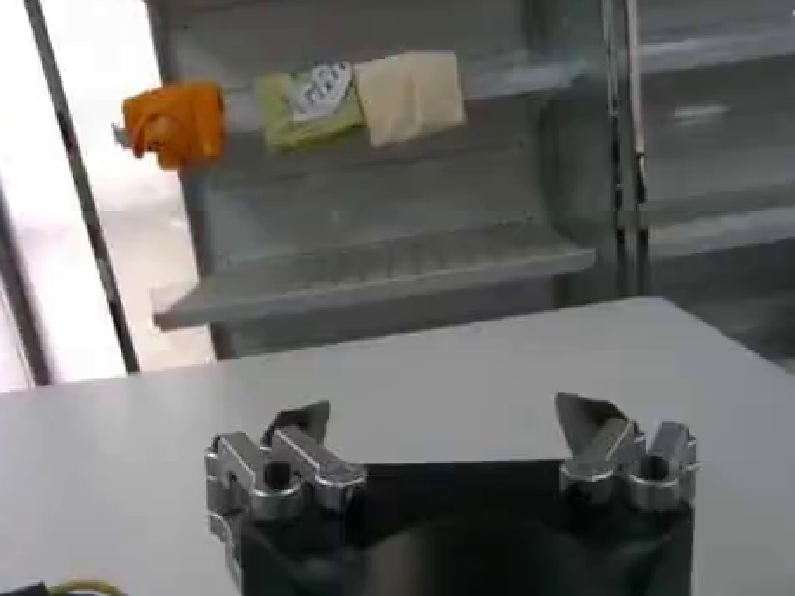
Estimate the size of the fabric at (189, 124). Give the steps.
Real span ≈ 17.7 cm
Edge pixels: (131, 133), (223, 120)
Span in the image = √((223 - 131)² + (133 - 120)²) = 93 px
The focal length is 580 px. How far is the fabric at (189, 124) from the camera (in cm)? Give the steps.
Distance from the camera = focal length × real span / span in the image = 580 × 17.7 / 93 = 110.4 cm
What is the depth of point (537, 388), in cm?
46.3
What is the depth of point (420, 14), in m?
1.423
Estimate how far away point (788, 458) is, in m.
0.327
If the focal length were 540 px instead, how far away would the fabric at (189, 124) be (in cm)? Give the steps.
Distance from the camera = focal length × real span / span in the image = 540 × 17.7 / 93 = 102.8 cm
